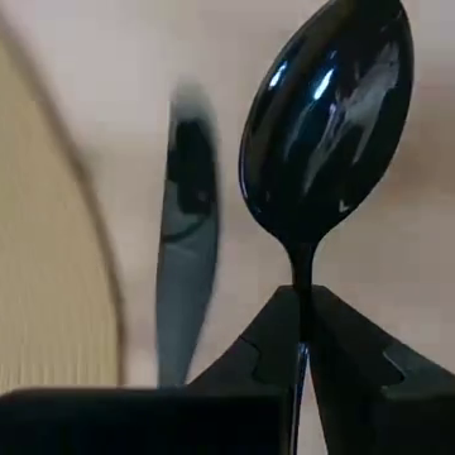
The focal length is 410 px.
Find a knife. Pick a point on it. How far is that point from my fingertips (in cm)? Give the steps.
Where the fingertips would meet: at (297, 298), depth ≈ 10.9 cm
Knife: at (188, 229), depth ≈ 13.9 cm
Ahead = object depth − fingertip depth = 13.9 − 10.9 = 3.0 cm
Right of the fingertips ≈ -3.4 cm
Down from the fingertips ≈ -1.8 cm
Distance = √(ahead² + right² + down²) = √(3.0² + (-3.4)² + (-1.8)²) = 4.9 cm
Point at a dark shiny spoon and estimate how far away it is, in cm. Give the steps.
Position in the image: (326, 119)
Edges: (241, 153), (361, 200)
Span in pixels = √((361 − 241)² + (200 − 153)²) = 129 px
Physical span ≈ 3.1 cm
Distance = focal length × physical span / span in pixels = 410 × 3.1 / 129 = 9.9 cm
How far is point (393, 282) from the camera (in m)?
0.14
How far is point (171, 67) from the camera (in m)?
0.12
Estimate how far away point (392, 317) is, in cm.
14.1
